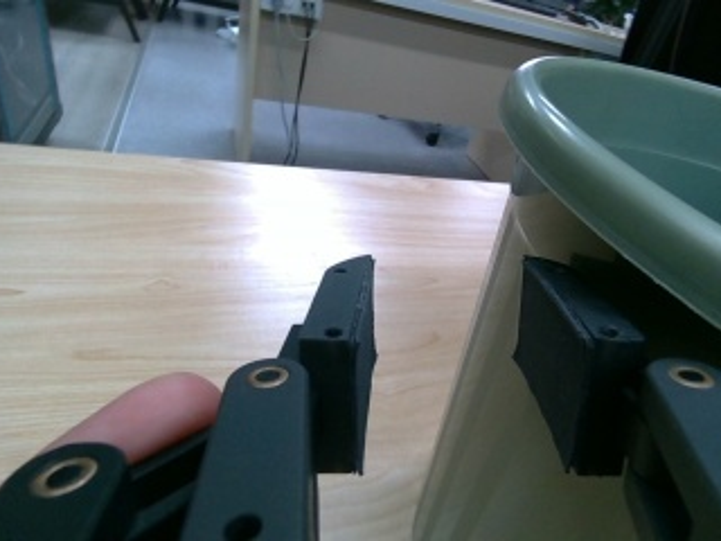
Prompt: Kindly provide the distance between pixel x=39, y=280 and pixel x=622, y=364. Give it in inches.
Response: 13.4in

Prompt: If I'm looking through this camera, how far away is pixel x=650, y=213? Give it in inches.
Response: 3.3in

Prompt: How much distance separates the camera from pixel x=219, y=201? Give it in inches.
Response: 16.9in

Prompt: Is it the case that pixel x=224, y=483 is closer to the camera than pixel x=345, y=93?
Response: yes

Prompt: the camera and pixel x=622, y=364 less than 2in apart?
Response: no

Prompt: Give the depth of pixel x=39, y=280 relative to the camera. Give it in inches.
Response: 12.5in

Prompt: What distance separates pixel x=32, y=231 from the camera? Give it in inches.
Response: 13.9in

